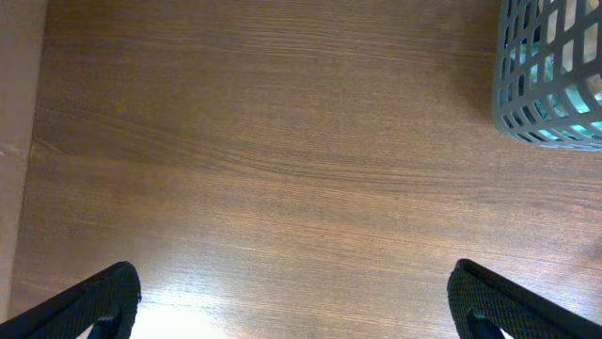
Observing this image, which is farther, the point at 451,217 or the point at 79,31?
the point at 79,31

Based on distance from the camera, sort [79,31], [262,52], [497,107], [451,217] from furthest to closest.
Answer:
[79,31], [262,52], [451,217], [497,107]

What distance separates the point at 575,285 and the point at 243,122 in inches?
18.40

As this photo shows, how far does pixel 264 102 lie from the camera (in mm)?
425

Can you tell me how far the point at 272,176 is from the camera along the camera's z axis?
0.42 m

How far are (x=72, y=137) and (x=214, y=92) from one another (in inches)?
9.21

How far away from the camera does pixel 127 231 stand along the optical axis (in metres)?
0.44

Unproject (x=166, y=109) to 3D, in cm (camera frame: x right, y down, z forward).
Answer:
(-19.7, -8.8, 44.3)

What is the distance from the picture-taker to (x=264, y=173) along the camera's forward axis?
1.381 ft

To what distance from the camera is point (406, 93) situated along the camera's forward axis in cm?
40.1

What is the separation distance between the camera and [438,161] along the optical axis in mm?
393

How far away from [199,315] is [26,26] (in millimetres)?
496

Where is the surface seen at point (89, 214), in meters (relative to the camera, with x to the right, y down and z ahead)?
(-0.318, 0.066, 0.452)

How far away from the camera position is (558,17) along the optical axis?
233 millimetres

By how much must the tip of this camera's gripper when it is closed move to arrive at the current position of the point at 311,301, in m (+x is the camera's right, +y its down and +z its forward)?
(0.013, 0.142, 0.311)

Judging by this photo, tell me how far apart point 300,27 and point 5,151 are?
1.508 feet

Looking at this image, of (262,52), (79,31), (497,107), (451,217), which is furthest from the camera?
(79,31)

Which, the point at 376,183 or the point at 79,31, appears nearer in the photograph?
the point at 376,183

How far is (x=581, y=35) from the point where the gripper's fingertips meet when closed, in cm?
25.0

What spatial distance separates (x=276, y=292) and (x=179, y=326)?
0.15 m

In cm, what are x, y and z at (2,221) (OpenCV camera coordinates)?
(-44.3, 7.6, 44.6)

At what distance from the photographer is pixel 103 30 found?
461mm

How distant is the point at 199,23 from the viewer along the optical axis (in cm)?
44.2

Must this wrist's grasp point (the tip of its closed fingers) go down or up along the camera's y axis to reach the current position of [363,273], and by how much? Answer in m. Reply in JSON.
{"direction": "down", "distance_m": 0.101}

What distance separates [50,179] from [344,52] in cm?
47.8

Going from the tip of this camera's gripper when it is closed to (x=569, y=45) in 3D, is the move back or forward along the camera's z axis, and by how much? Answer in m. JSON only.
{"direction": "forward", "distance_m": 0.120}

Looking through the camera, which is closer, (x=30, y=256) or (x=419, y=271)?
(x=419, y=271)
